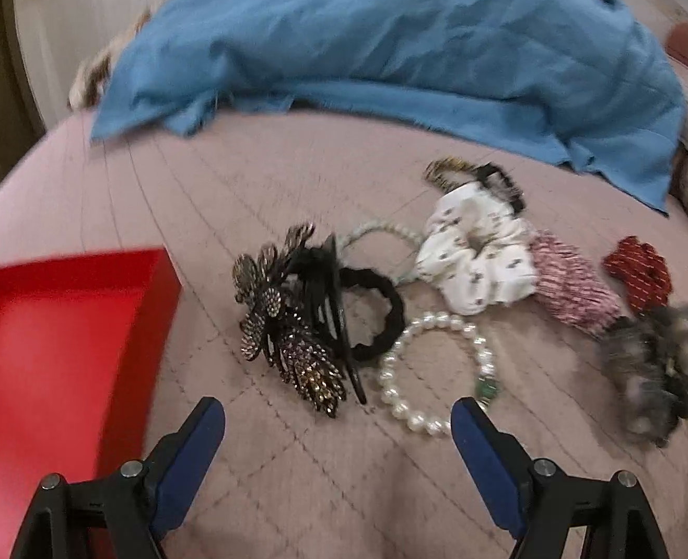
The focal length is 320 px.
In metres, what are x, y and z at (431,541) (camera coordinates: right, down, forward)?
(0.039, 0.111, 0.099)

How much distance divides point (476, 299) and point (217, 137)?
31.6cm

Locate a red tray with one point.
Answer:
(28,366)

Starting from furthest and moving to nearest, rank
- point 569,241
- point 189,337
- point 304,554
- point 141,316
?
point 569,241 → point 189,337 → point 141,316 → point 304,554

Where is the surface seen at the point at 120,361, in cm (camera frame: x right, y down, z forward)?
(-9.2, 3.1, 10.6)

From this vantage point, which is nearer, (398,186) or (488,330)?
(488,330)

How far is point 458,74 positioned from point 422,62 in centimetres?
5.0

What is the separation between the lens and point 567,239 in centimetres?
23.8

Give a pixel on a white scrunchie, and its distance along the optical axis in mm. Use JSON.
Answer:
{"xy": [480, 261], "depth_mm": 169}

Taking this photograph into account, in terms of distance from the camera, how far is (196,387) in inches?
5.54

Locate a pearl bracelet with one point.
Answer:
(439, 374)

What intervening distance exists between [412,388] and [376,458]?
0.130ft

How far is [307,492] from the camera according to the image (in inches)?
4.48

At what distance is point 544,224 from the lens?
9.74 inches

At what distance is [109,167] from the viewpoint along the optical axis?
0.283 m

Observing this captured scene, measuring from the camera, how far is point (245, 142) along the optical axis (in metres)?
0.308

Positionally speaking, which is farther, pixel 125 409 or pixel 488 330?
pixel 488 330

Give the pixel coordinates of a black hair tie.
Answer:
(373, 322)

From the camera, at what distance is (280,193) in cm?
24.5

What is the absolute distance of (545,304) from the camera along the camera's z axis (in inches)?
7.38

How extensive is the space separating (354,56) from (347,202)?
0.810 ft
